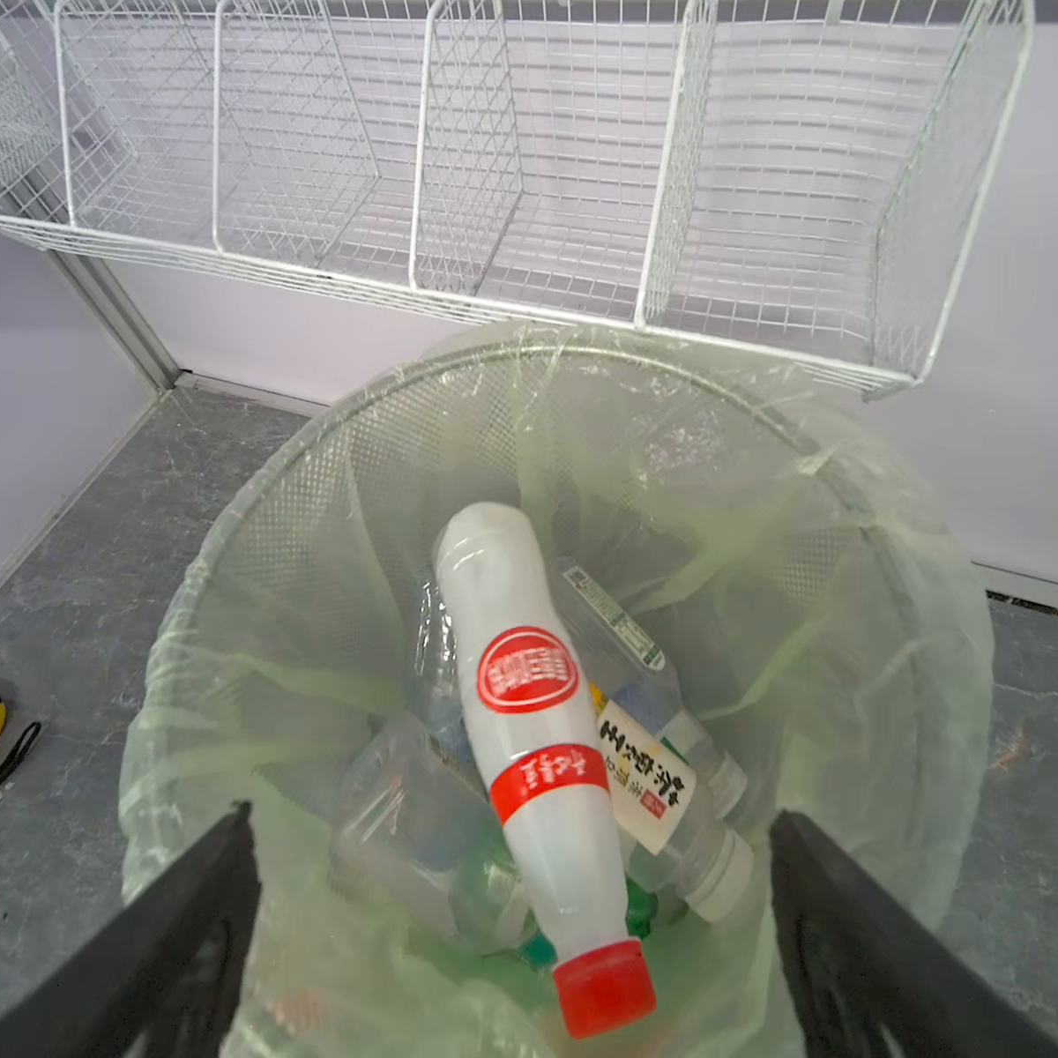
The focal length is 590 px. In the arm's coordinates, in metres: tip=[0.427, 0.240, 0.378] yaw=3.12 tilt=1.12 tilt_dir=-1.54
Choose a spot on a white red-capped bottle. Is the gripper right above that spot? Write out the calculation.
White red-capped bottle: pixel (534, 733)
Going straight down, the gripper lands at: (566, 928)
Error right in the image ~ -0.007 m
Error up in the image ~ 0.053 m
Image right, in the arm's axes = (cos(yaw), sin(yaw)) = (cos(3.12), sin(3.12)) = (-1.000, 0.022)
Image up, in the arm's axes = (-sin(yaw), cos(yaw)) = (-0.022, -1.000)
Move = error right * image right + error up * image up = -0.007 * (-1.000, 0.022) + 0.053 * (-0.022, -1.000) = (0.006, -0.053) m
Target = tip + move = (0.427, 0.240) + (0.006, -0.053) = (0.433, 0.187) m
Distance to move = sqrt(0.006**2 + (-0.053)**2) = 0.053 m
Lined up (within 0.02 m)? 0.053 >= 0.02, so no
